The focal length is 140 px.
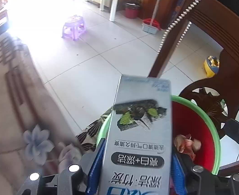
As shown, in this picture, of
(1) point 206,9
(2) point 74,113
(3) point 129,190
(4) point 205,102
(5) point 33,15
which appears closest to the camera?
(3) point 129,190

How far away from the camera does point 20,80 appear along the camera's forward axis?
0.811 feet

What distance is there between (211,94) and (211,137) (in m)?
0.104

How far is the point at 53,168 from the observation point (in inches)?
6.67

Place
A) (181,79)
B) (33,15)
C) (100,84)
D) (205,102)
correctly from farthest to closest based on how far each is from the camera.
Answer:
(33,15) → (181,79) → (100,84) → (205,102)

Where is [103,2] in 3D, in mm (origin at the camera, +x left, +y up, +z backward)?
(316, 1581, -1947)

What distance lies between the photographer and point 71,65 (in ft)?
4.150

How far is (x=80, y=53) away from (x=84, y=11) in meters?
1.178

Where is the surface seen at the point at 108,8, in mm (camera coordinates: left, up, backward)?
(237, 1498, -2024)

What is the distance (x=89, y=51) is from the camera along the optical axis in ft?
4.604

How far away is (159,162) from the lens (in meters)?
0.080

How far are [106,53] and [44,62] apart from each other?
66.3 centimetres

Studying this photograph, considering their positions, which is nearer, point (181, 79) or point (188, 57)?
point (181, 79)

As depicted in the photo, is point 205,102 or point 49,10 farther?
point 49,10

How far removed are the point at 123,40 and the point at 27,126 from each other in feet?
5.138

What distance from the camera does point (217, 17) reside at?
0.642ft

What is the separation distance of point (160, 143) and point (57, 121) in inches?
7.42

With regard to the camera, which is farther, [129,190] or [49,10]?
[49,10]

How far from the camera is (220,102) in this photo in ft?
0.827

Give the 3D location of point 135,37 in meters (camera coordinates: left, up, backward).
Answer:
(-0.187, 0.754, -1.641)

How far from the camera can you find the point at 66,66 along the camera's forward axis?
1259 millimetres

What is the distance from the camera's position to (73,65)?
126.9 centimetres
